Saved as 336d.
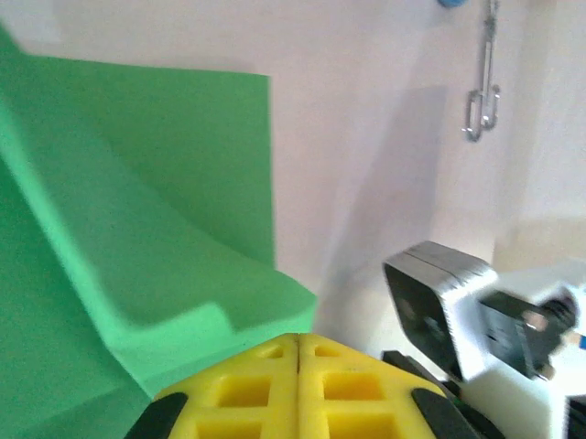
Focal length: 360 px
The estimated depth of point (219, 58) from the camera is 98 mm.
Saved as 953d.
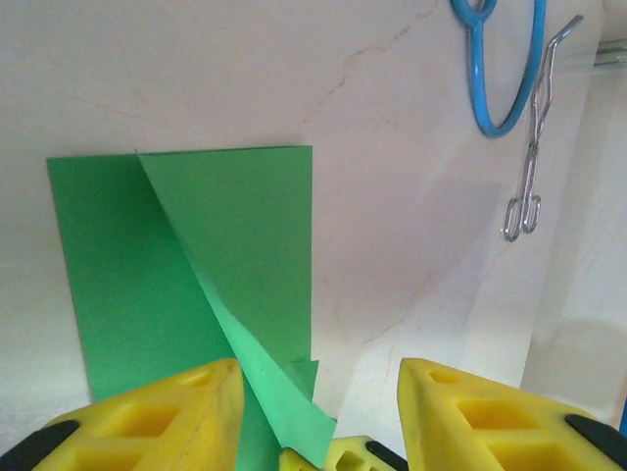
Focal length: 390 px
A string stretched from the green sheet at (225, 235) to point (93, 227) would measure 47 mm.
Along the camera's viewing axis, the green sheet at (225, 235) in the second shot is 147 mm out.
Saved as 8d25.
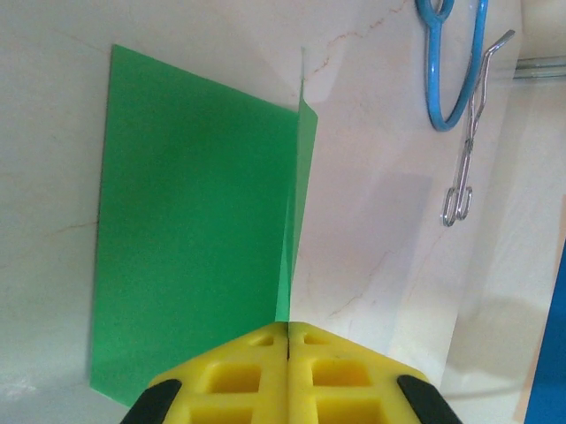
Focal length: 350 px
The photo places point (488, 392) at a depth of 622 mm.
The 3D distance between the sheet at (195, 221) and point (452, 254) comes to 448 mm.
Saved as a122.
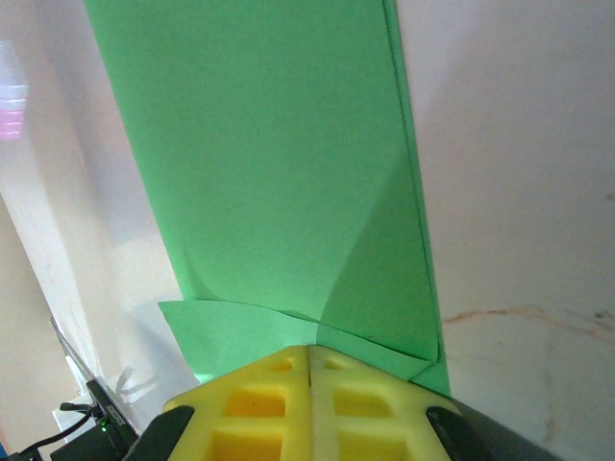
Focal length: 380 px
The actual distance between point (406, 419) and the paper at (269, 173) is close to 53 mm.
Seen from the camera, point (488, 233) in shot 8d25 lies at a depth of 670 mm.
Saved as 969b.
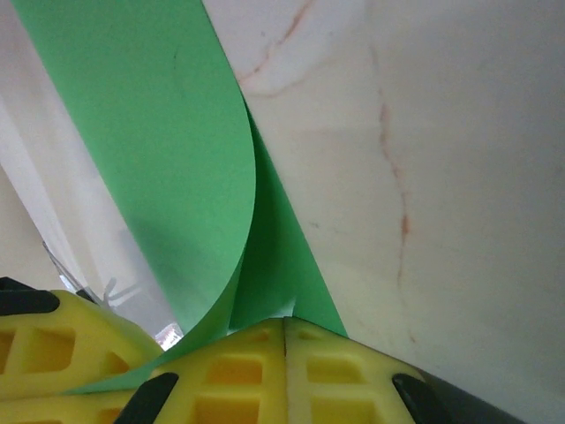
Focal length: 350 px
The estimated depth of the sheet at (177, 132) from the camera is 86 mm.
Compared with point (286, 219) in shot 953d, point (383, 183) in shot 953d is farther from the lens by 53 mm.
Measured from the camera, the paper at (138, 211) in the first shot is 84 mm away.
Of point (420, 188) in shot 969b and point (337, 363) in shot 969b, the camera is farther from point (337, 363) in shot 969b.
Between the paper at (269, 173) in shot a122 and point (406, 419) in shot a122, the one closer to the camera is point (406, 419) in shot a122.
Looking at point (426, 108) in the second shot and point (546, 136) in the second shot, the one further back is point (546, 136) in the second shot.
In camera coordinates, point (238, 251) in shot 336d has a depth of 113 mm.
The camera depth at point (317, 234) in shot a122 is 77 mm.
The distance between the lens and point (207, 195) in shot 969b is 89 mm.
